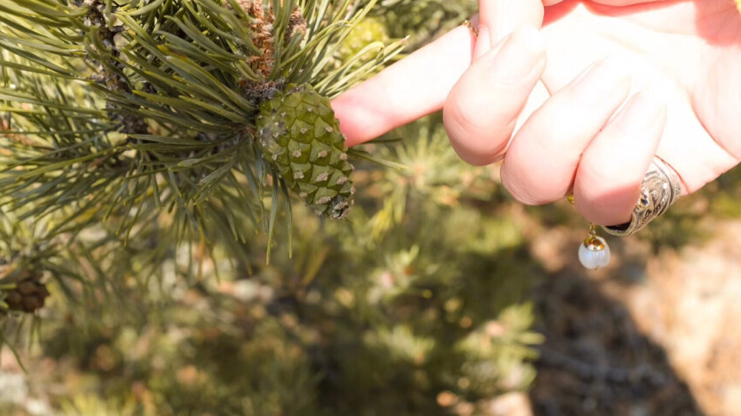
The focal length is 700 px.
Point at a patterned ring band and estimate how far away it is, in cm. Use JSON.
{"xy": [652, 198], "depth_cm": 16.7}
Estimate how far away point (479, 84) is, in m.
0.149
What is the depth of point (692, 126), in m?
0.181
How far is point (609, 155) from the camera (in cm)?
15.3
